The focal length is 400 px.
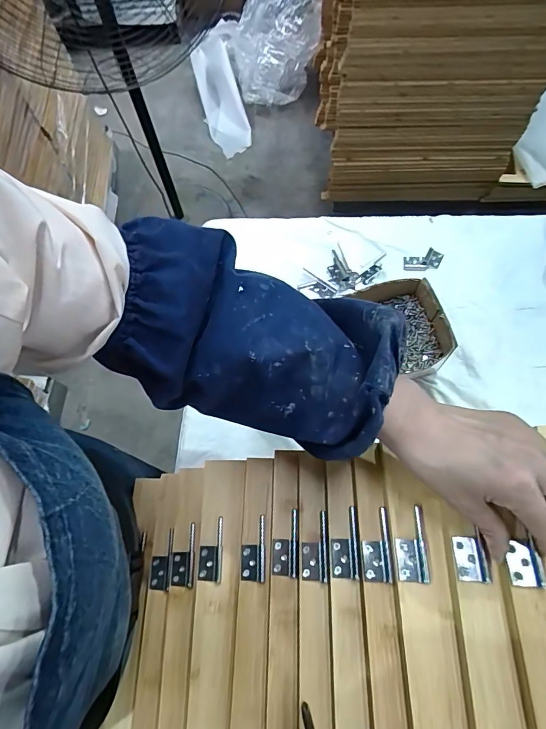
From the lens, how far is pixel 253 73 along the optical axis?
2052 mm

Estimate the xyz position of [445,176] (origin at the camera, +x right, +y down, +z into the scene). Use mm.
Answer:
(626, -681, 1463)

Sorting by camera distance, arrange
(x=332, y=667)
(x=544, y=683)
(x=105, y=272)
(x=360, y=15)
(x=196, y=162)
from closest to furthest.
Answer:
(x=105, y=272) → (x=544, y=683) → (x=332, y=667) → (x=360, y=15) → (x=196, y=162)

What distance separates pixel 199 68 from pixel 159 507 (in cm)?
254.6

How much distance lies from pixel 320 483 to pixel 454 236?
16.71 inches

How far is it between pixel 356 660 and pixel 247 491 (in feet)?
0.544

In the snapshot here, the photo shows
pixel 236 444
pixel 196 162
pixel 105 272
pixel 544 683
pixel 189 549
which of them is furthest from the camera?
pixel 196 162

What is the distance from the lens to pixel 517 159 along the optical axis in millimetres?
1421

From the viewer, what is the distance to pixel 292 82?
207.6 centimetres

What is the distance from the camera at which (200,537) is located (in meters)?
0.400

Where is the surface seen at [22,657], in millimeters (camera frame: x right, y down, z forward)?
(-100, 116, 160)

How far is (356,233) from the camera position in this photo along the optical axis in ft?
1.985

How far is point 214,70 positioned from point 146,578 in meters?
2.442

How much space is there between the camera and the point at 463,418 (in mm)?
286

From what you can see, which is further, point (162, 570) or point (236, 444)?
point (236, 444)

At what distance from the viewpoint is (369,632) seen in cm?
31.6

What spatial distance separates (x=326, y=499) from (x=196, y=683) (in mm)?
197

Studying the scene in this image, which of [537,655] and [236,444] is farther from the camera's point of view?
[236,444]

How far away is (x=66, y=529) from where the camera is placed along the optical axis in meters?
0.178

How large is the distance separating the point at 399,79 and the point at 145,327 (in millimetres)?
1287

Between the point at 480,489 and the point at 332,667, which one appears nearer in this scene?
the point at 480,489

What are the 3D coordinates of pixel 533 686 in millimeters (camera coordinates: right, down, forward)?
(174, 215, 269)

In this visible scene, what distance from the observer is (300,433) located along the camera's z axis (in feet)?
1.060
